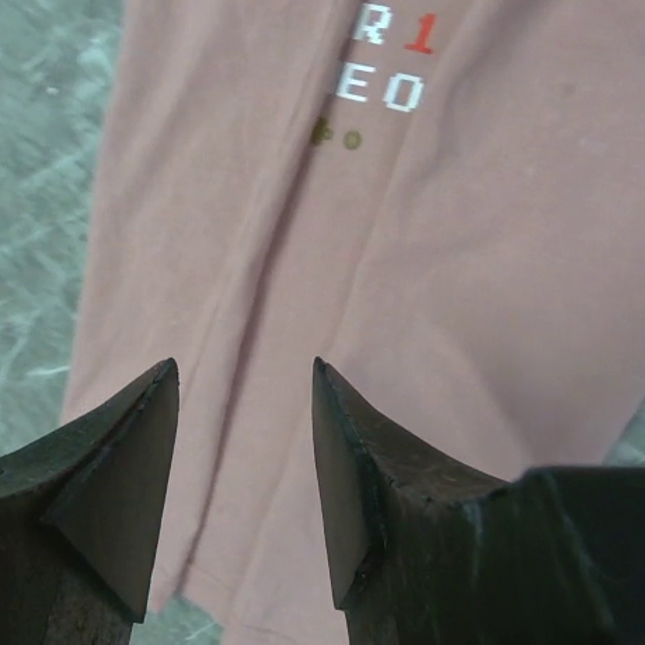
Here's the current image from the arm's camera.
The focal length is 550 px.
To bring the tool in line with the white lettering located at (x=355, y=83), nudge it right.
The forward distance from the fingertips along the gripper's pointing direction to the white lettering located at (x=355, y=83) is 121 millimeters.
